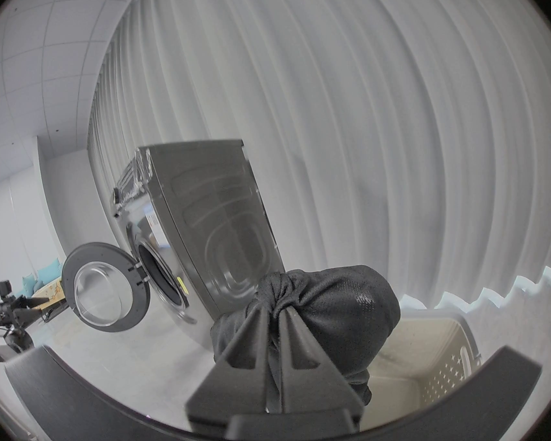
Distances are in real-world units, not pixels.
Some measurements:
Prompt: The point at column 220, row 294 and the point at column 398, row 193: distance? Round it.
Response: Roughly 61 centimeters in a straight line.

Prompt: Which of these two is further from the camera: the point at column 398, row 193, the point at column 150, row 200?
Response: Looks like the point at column 398, row 193.

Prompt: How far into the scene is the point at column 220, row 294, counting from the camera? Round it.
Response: The point at column 220, row 294 sits about 45 centimeters away.

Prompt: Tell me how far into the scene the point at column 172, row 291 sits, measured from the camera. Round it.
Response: 66 centimeters or so.

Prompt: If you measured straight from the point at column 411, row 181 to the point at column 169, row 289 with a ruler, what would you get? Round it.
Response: 103 centimeters or so.

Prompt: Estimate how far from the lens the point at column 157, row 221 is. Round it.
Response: Around 34 centimeters.

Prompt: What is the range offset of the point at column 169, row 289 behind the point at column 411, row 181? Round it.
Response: My estimate is 24 centimeters.

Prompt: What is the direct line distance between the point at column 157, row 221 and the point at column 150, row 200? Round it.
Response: approx 5 centimeters

